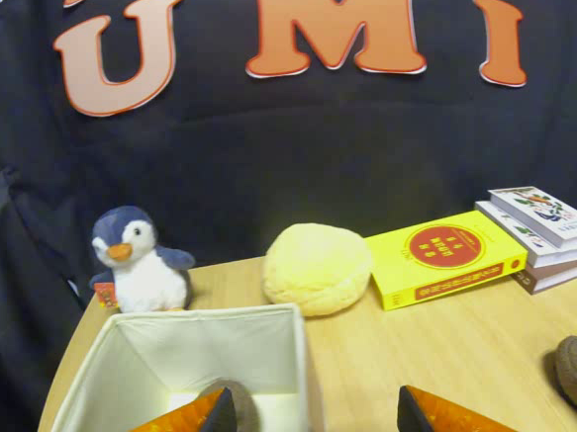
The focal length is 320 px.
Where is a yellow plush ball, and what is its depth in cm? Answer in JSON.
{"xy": [316, 268], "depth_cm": 42.3}
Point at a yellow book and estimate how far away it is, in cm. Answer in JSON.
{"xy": [444, 258], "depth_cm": 49.6}
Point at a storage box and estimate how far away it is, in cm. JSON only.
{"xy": [189, 359], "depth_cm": 30.9}
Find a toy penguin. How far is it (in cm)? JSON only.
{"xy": [138, 262], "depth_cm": 41.8}
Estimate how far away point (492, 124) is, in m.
0.624
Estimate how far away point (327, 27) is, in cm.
44.9
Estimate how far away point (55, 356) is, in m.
0.648
